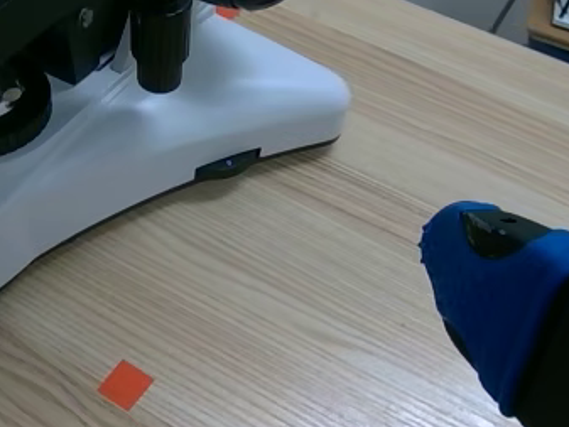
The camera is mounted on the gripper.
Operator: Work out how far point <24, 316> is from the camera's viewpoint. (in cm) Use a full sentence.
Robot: Point <24, 316> lies at roughly 32.0 cm from the camera.
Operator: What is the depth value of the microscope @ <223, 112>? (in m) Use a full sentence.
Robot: The microscope @ <223, 112> is at a depth of 0.363 m.
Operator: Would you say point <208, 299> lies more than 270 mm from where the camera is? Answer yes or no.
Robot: yes
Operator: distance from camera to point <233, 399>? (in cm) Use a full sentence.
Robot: Point <233, 399> lies at roughly 31.3 cm from the camera.
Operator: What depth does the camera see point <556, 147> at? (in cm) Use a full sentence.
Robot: From the viewpoint of this photo, point <556, 147> is 46.4 cm away.
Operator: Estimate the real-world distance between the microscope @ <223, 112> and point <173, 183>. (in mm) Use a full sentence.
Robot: Going straight from the microscope @ <223, 112> to point <173, 183> covers 48 mm.
